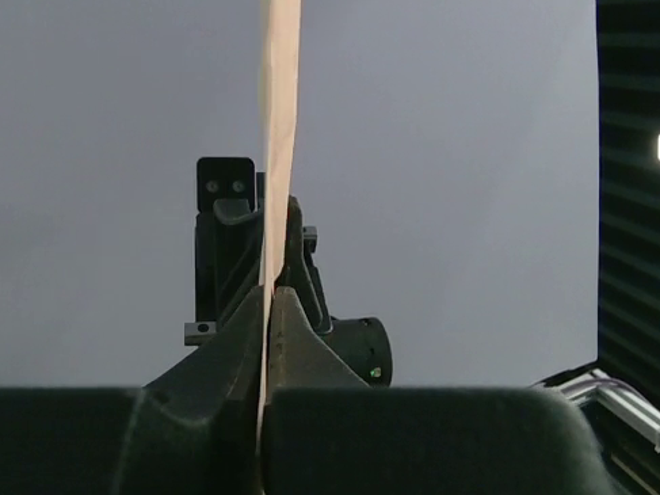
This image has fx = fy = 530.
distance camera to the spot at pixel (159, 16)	52.0 cm.
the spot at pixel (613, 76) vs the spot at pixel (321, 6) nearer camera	The spot at pixel (321, 6).
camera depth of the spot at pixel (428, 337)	77.3 cm.
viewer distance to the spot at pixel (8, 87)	50.1 cm.
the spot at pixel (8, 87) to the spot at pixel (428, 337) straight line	60.6 cm.
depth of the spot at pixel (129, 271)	60.5 cm.
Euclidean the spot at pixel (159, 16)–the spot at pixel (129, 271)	28.2 cm.
